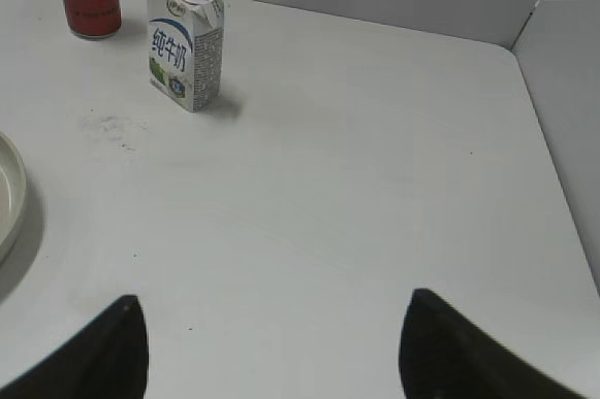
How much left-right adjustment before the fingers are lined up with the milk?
Left by 7.2 centimetres

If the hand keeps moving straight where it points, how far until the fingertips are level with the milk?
Around 36.8 centimetres

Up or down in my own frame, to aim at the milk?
Up

